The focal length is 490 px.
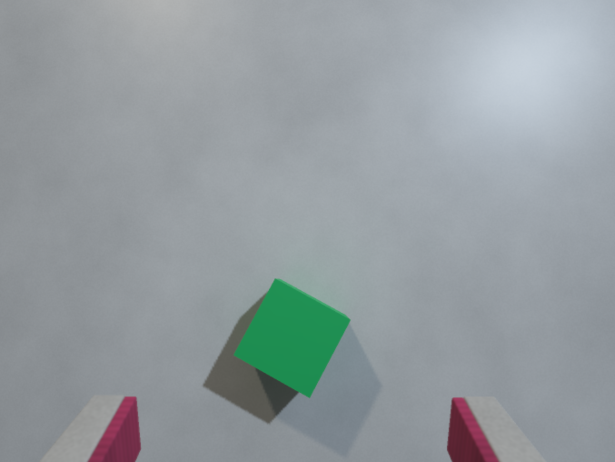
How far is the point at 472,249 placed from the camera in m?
0.23

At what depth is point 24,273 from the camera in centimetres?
23.2

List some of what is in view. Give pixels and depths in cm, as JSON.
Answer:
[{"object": "block", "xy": [292, 336], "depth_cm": 19.4}]

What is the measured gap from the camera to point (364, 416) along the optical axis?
0.734ft

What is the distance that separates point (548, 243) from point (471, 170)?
48mm

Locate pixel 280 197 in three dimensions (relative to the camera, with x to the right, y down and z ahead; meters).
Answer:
(-0.013, -0.016, 0.234)

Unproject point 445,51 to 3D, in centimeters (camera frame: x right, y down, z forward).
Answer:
(6.7, -8.7, 24.1)

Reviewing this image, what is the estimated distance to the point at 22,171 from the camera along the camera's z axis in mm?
237

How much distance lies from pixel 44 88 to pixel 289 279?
6.01 inches

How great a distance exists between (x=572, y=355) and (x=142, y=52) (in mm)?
249

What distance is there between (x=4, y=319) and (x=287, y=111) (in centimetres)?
16.5

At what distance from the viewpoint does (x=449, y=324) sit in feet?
0.75

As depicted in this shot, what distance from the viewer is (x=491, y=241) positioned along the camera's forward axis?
0.760ft

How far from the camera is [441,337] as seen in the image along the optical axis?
22.7 centimetres

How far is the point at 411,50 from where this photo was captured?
0.24 meters
